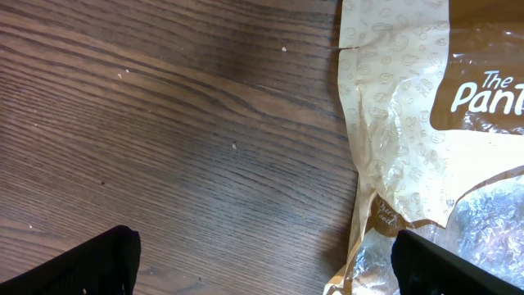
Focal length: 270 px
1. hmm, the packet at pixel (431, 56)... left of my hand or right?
Should be right.
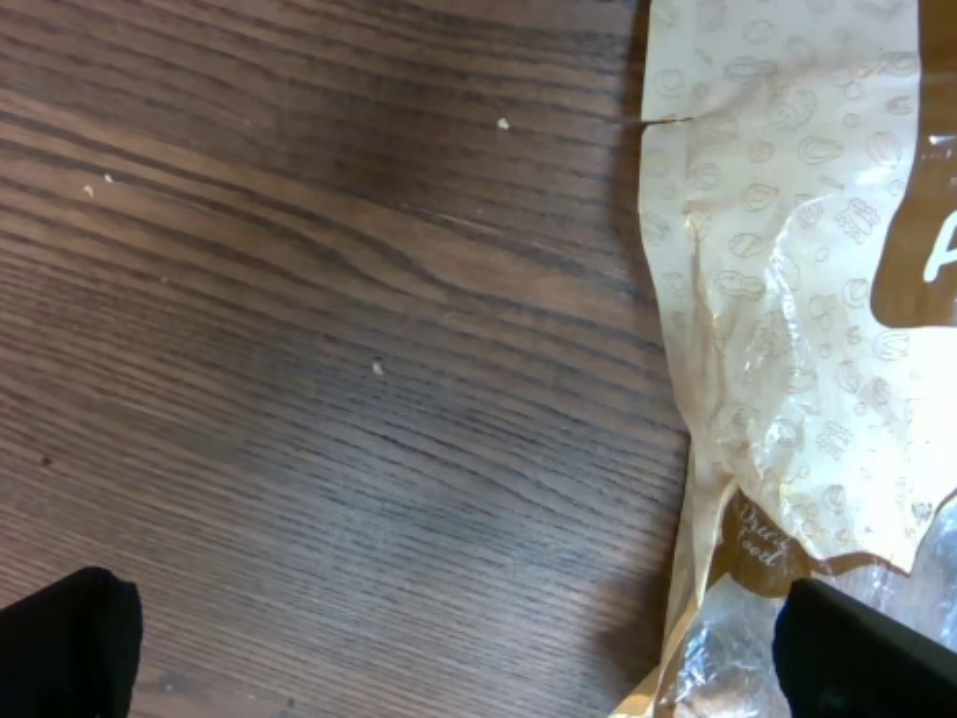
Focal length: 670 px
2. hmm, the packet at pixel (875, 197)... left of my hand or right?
Should be right.
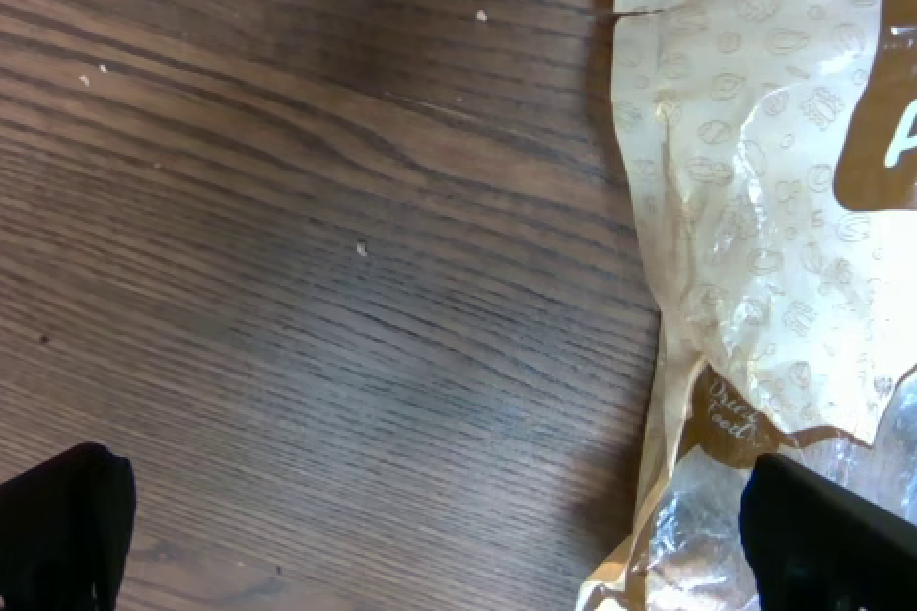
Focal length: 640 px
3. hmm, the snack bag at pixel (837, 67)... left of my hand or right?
Should be right.
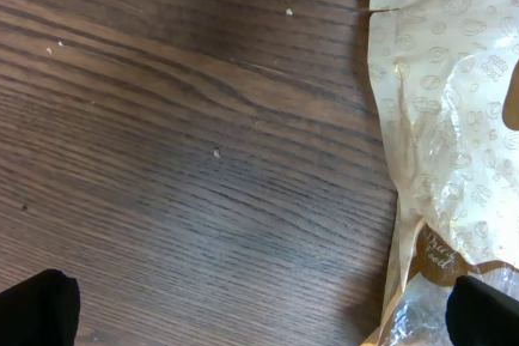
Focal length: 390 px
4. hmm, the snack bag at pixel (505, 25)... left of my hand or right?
Should be right.
